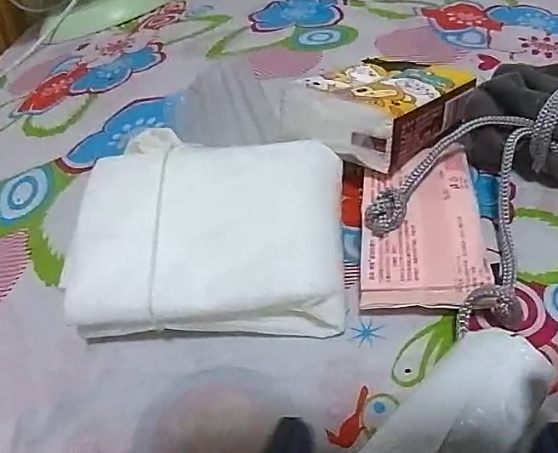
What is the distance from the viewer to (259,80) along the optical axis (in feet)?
0.94

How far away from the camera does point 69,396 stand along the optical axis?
152 mm

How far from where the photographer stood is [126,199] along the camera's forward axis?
6.57 inches

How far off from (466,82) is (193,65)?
189 mm

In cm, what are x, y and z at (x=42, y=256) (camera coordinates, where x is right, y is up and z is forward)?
(-10.2, -0.9, 20.8)

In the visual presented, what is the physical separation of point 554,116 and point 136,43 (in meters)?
0.34

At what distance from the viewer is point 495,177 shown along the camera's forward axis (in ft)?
0.63

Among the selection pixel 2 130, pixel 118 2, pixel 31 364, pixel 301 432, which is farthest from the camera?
pixel 118 2

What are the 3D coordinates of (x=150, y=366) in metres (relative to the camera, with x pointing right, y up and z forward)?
(-0.041, -0.041, 0.154)

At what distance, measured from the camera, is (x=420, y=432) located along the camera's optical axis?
10.1cm

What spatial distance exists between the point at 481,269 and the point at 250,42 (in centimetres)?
25.6

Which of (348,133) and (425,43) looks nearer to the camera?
(348,133)

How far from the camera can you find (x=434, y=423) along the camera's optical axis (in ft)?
0.33

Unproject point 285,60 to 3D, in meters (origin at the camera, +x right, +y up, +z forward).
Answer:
(0.000, 0.100, 0.308)

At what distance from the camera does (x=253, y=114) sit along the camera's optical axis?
0.838ft

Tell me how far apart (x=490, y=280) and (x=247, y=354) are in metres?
0.07

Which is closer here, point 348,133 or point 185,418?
point 185,418

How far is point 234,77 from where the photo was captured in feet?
0.97

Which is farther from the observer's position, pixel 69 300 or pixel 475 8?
pixel 475 8

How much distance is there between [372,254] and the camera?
0.16 metres

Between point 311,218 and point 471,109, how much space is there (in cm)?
8.1

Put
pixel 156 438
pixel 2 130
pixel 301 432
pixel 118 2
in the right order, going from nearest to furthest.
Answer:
pixel 301 432 → pixel 156 438 → pixel 2 130 → pixel 118 2

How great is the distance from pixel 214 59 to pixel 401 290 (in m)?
0.24
